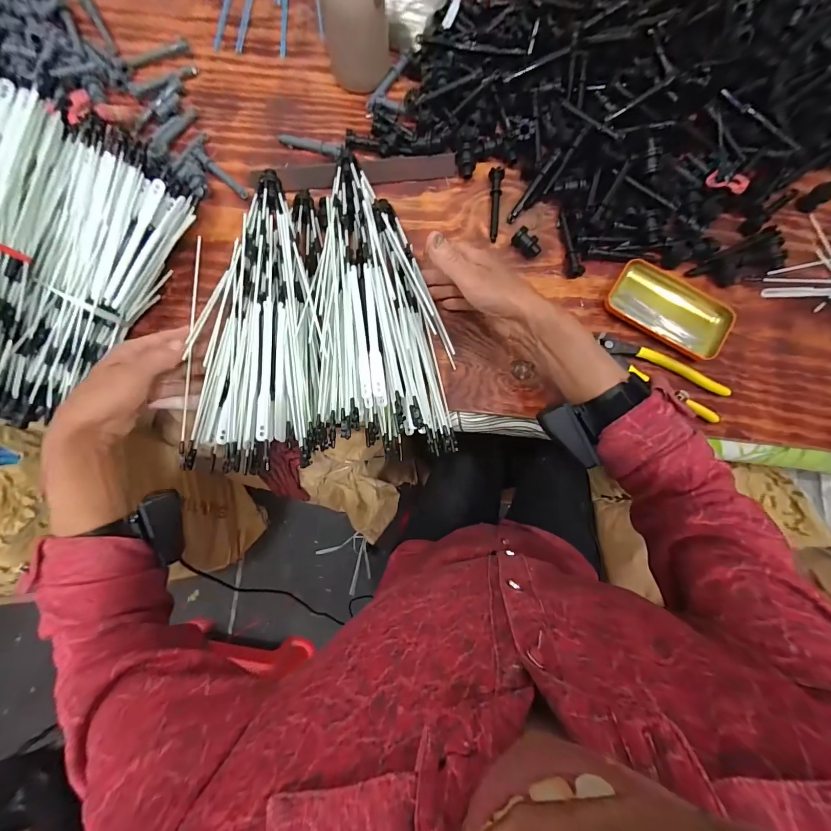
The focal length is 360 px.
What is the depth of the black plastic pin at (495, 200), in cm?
46.9
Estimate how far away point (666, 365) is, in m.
0.426
